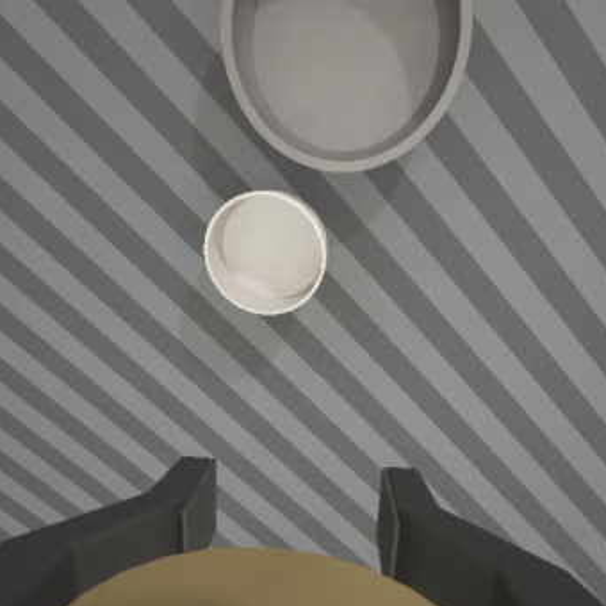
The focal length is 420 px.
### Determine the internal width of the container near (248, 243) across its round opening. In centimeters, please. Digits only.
4.9

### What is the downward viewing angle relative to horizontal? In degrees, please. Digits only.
73

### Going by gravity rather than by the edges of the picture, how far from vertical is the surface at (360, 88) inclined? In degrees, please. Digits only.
90

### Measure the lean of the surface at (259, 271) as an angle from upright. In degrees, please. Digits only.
90

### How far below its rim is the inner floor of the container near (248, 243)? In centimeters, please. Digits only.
2.2

